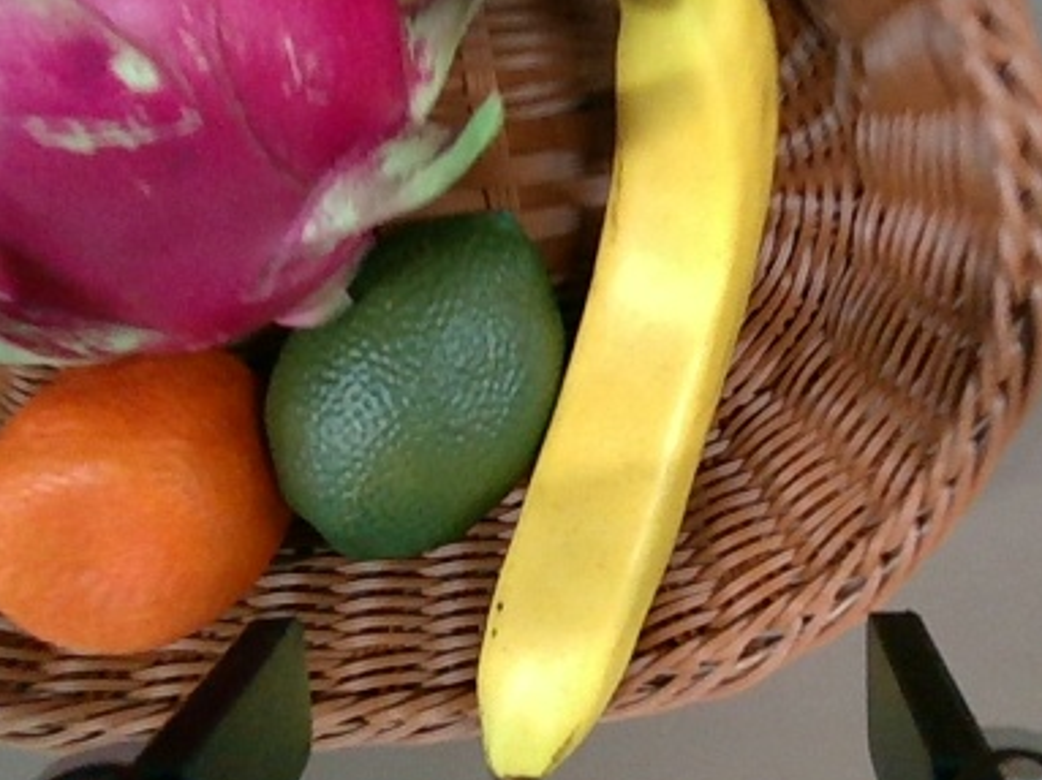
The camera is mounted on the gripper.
(1) Need to know how long the green fruit at (406, 406) is before moving on. Measure in centimetres.
Solution: Maybe 8.0cm.
(2) the green fruit at (406, 406) how wide
Measure in centimetres.
Solution: I'd say 5.5cm.
(3) How far does the banana at (695, 63) lie from the point of view of this shot (centimetres)?
Solution: 21.3cm, roughly.
